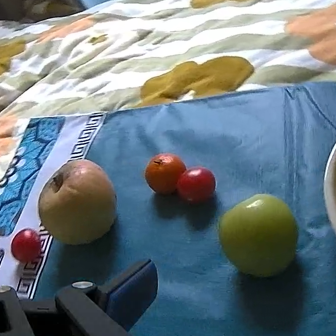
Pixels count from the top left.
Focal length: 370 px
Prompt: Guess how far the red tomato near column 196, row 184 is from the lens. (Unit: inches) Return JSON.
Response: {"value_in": 12.1}

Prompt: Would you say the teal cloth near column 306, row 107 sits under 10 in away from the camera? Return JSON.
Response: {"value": false}

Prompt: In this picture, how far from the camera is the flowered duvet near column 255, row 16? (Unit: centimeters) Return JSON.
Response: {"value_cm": 89.7}

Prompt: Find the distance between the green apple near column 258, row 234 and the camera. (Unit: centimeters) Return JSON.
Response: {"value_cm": 22.9}

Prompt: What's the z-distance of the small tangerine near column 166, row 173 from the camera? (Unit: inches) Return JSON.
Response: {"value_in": 12.7}

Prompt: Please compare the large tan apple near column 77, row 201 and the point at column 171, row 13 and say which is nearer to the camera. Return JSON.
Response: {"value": "large tan apple near column 77, row 201"}

